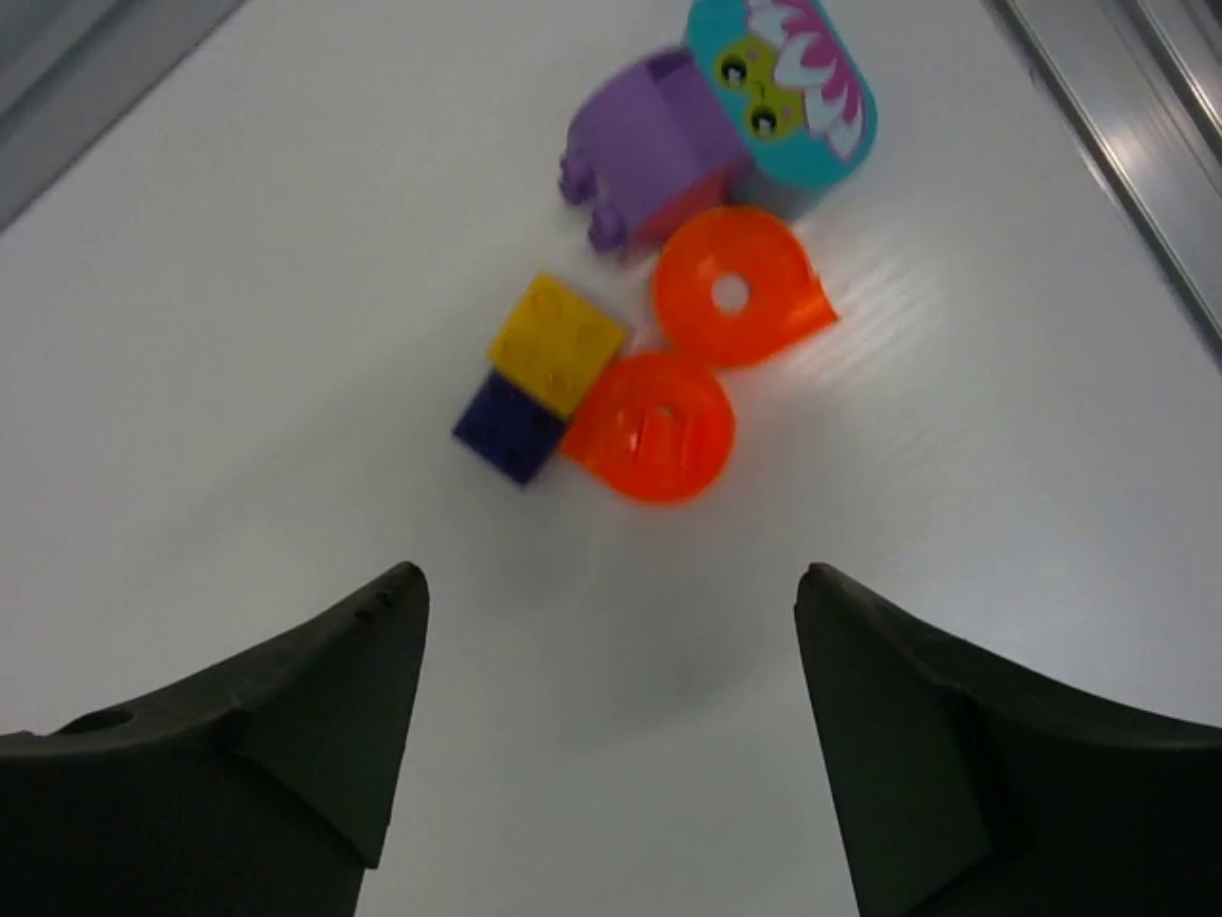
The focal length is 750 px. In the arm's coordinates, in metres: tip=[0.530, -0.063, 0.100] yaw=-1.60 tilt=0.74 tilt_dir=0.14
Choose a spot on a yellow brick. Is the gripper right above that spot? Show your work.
Yellow brick: pixel (558, 342)
Spot straight below the gripper: (654, 506)
Gap right in the picture ~ -0.026 m
Gap up in the picture ~ 0.050 m
Picture right, in the arm's axes = (cos(yaw), sin(yaw)) = (cos(-1.60), sin(-1.60)) = (-0.029, -1.000)
Picture up, in the arm's axes = (-sin(yaw), cos(yaw)) = (1.000, -0.029)
Move = gap right * picture right + gap up * picture up = -0.026 * (-0.029, -1.000) + 0.050 * (1.000, -0.029) = (0.051, 0.025) m
New position = tip + move = (0.530, -0.063) + (0.051, 0.025) = (0.581, -0.038) m
Length of the move = sqrt(0.051**2 + 0.025**2) = 0.057 m
Lined up (within 0.02 m)? 0.057 >= 0.02, so no
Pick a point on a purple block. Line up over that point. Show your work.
Purple block: pixel (655, 153)
Spot straight below the gripper: (654, 506)
Gap right in the picture ~ 0.004 m
Gap up in the picture ~ 0.094 m
Picture right, in the arm's axes = (cos(yaw), sin(yaw)) = (cos(-1.60), sin(-1.60)) = (-0.029, -1.000)
Picture up, in the arm's axes = (-sin(yaw), cos(yaw)) = (1.000, -0.029)
Move = gap right * picture right + gap up * picture up = 0.004 * (-0.029, -1.000) + 0.094 * (1.000, -0.029) = (0.094, -0.007) m
New position = tip + move = (0.530, -0.063) + (0.094, -0.007) = (0.624, -0.070) m
Length of the move = sqrt(0.094**2 + (-0.007)**2) = 0.094 m
Lined up before the move (within 0.02 m)? 0.094 >= 0.02, so no
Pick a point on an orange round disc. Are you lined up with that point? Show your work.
Orange round disc: pixel (736, 285)
Spot straight below the gripper: (654, 506)
Gap right in the picture ~ 0.025 m
Gap up in the picture ~ 0.069 m
Picture right, in the arm's axes = (cos(yaw), sin(yaw)) = (cos(-1.60), sin(-1.60)) = (-0.029, -1.000)
Picture up, in the arm's axes = (-sin(yaw), cos(yaw)) = (1.000, -0.029)
Move = gap right * picture right + gap up * picture up = 0.025 * (-0.029, -1.000) + 0.069 * (1.000, -0.029) = (0.068, -0.027) m
New position = tip + move = (0.530, -0.063) + (0.068, -0.027) = (0.598, -0.090) m
Length of the move = sqrt(0.068**2 + (-0.027)**2) = 0.073 m
Lined up (within 0.02 m)? 0.073 >= 0.02, so no
